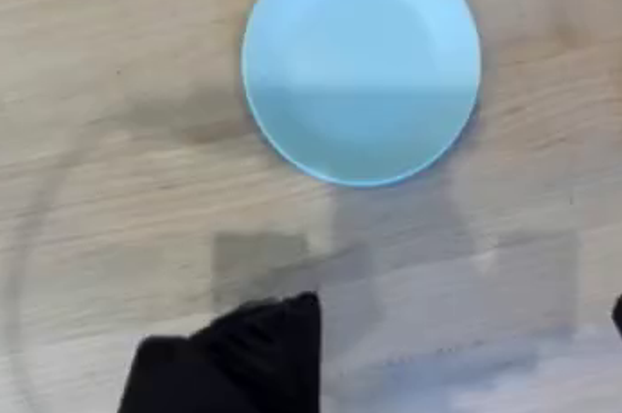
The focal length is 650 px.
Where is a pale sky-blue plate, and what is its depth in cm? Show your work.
Position in the image: (364, 42)
Edges: (243, 62), (479, 62)
Apparent size = 479 - 243 = 236 px
True size ≈ 11.3 cm
Depth = focal length · true size / apparent size = 650 · 11.3 / 236 = 31.1 cm
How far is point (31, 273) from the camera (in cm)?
32.5
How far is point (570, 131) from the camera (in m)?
0.332
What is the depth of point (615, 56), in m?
0.328
